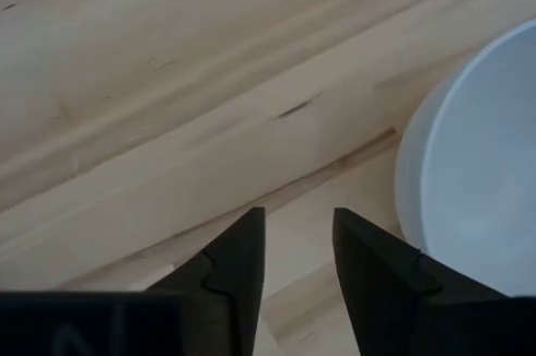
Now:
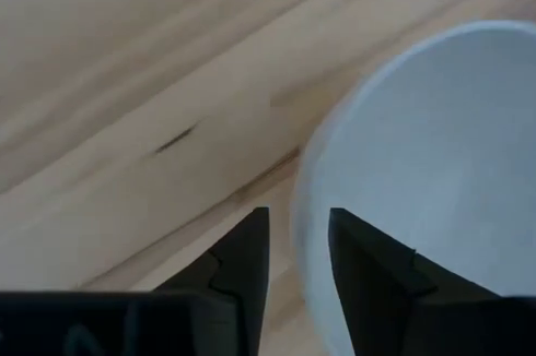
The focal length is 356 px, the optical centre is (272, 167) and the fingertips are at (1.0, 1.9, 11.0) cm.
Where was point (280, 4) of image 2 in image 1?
[392, 8]
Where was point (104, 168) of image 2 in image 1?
[235, 126]
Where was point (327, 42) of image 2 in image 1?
[429, 41]
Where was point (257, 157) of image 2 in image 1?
[360, 132]
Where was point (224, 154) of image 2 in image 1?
[332, 126]
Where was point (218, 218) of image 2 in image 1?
[320, 181]
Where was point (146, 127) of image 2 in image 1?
[271, 97]
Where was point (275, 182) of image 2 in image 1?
[377, 152]
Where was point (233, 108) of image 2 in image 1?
[343, 90]
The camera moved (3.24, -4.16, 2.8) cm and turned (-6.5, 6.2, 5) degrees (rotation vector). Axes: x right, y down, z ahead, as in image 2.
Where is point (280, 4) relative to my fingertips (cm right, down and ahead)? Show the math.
Same point in image 1: (392, 8)
Lens distortion: small
With the camera's turn undone = (392, 8) rotated by (6.5, -6.2, -5) degrees = (340, -46)
Disparity in x = 340 - 280 = 60 px
Pixels from centre = 340 - 272 = 68 px
Depth = (focal length × move right - pixels from centre × move ahead) / disparity = (356 × 3.24 - 68 × 2.8) / 60 = (1153.44 - 190.4) / 60 = 963.04 / 60 = 16.1 cm
Right of the camera = (x - centre x) × depth / focal length = (280 - 272) × 16.1 / 356 = 0.4 cm
Down from the camera = (y - centre y) × depth / focal length = (4 - 167) × 16.1 / 356 = -7.4 cm
Offset = (right, down, depth) - fingertips = (0.4, -7.4, 16.1) - (1.0, 1.9, 11.0) = (-0.6, -9.3, 5.1) cm
Between the fingers? no
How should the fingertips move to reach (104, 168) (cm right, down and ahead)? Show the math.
Same point in image 1: (235, 126)
Lens distortion: small
With the camera's turn undone = (235, 126) rotated by (6.5, -6.2, -5) degrees = (189, 88)
Disparity in x = 189 - 104 = 85 px
Pixels from centre = 189 - 272 = -83 px
Depth = (focal length × move right - pixels from centre × move ahead) / disparity = (356 × 3.24 - (-83) × 2.8) / 85 = (1153.44 - (-232.4)) / 85 = 1385.84 / 85 = 16.3 cm
Right of the camera = (x - centre x) × depth / focal length = (104 - 272) × 16.3 / 356 = -7.7 cm
Down from the camera = (y - centre y) × depth / focal length = (168 - 167) × 16.3 / 356 = 0.0 cm
Offset = (right, down, depth) - fingertips = (-7.7, 0.0, 16.3) - (1.0, 1.9, 11.0) = (-8.7, -1.9, 5.3) cm
Between the fingers? no
